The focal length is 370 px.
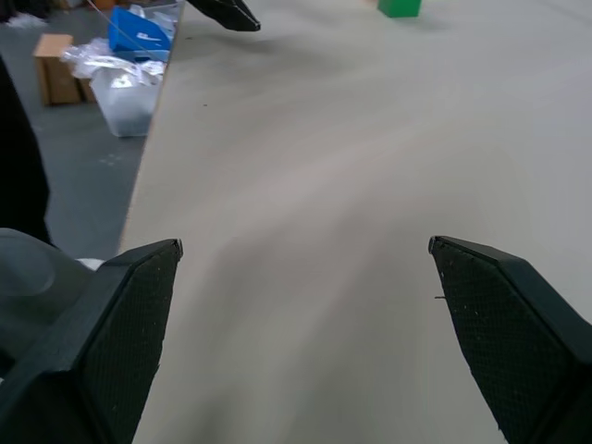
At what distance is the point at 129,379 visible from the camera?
0.219 feet

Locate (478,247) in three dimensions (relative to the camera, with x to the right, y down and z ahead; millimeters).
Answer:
(45, 6, 86)

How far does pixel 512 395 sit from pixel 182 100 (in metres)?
0.221

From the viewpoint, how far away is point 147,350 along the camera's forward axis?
7.5 cm

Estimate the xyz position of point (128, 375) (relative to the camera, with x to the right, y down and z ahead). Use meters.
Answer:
(-0.030, 0.028, 0.066)

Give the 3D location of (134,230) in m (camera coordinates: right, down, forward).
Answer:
(-0.062, 0.004, 0.146)

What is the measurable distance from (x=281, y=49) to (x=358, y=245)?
0.207m

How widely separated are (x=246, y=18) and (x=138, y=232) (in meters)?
0.197

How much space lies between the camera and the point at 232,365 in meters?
0.105

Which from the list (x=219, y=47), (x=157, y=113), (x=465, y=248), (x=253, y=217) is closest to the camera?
(x=465, y=248)

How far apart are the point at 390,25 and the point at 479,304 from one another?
1.078 ft

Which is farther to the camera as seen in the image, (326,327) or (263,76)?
(263,76)

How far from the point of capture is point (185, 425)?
0.298 feet

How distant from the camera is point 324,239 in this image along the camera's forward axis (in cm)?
14.5

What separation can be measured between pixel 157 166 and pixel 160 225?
0.042 metres

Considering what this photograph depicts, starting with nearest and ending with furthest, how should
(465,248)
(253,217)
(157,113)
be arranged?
(465,248)
(253,217)
(157,113)

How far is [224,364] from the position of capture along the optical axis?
10.5 centimetres

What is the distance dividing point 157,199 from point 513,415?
14.5 cm

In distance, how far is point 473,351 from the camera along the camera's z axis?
3.15 inches

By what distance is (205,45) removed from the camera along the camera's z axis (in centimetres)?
29.1

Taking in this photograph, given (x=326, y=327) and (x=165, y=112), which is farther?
(x=165, y=112)

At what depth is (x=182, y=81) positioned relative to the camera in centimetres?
24.5

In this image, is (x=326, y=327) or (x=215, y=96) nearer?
(x=326, y=327)
